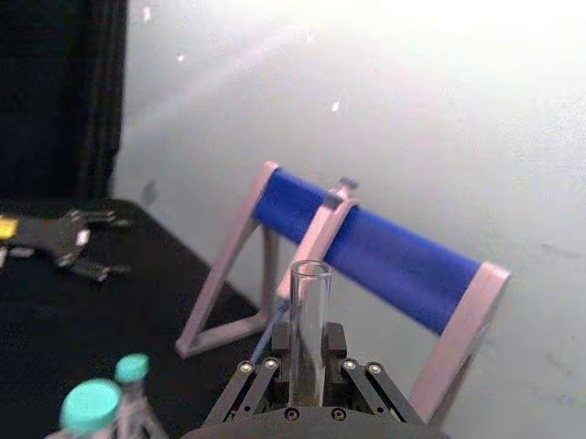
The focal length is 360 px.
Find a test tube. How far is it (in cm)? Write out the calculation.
Location: (309, 377)
Opposite edges: (289, 333), (325, 334)
Size in the image = sqrt((325 - 289)^2 + (334 - 333)^2) = 36 px
Physical size: about 1.4 cm
Distance = focal length * physical size / size in the image = 360 * 1.4 / 36 = 14.0 cm
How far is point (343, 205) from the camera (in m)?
0.354
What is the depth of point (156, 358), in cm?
46.3
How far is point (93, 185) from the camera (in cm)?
100.4
